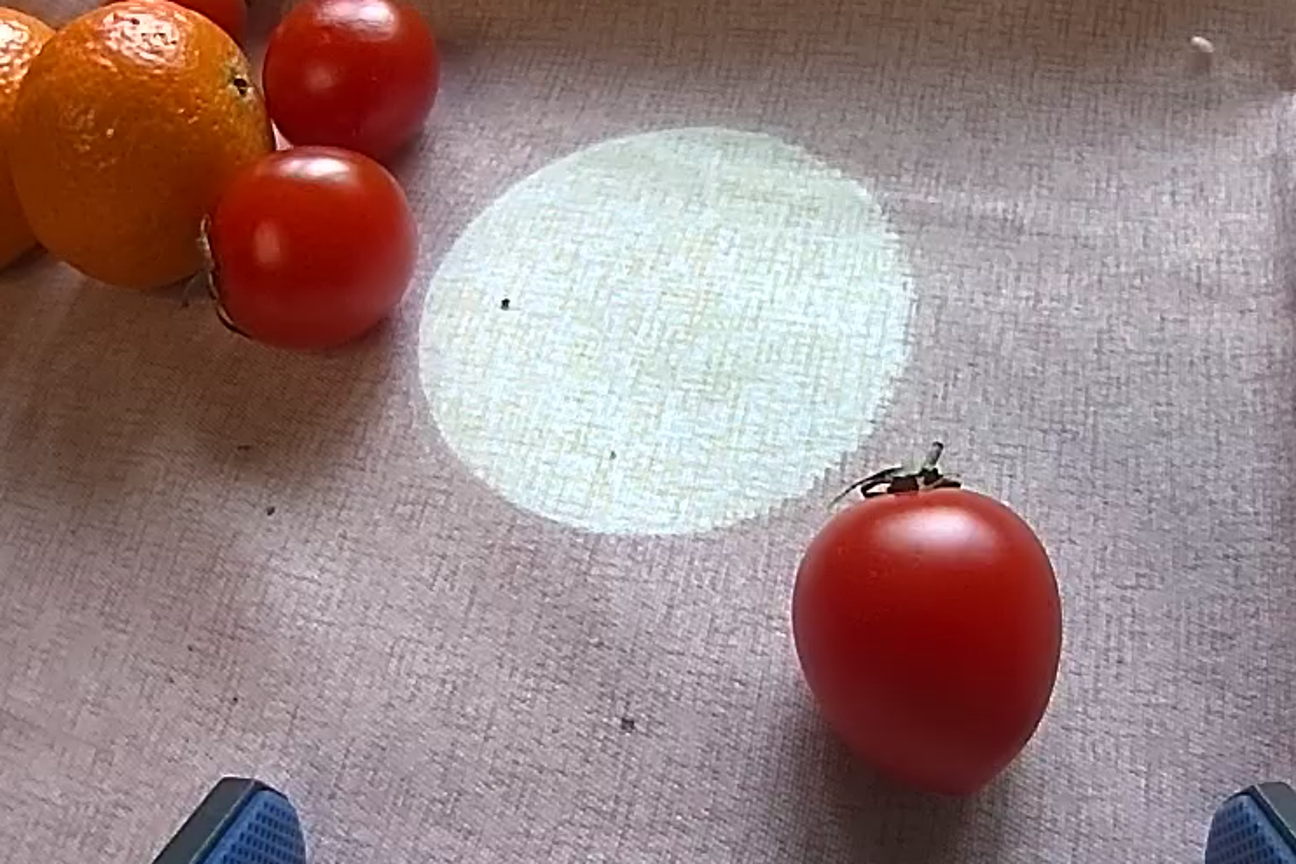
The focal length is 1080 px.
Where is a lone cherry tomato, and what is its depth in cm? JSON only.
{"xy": [924, 637], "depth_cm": 9.9}
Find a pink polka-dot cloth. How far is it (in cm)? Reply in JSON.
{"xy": [1118, 20], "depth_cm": 15.5}
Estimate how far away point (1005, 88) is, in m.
0.157
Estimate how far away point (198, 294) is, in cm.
14.4
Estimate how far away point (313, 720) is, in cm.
11.5
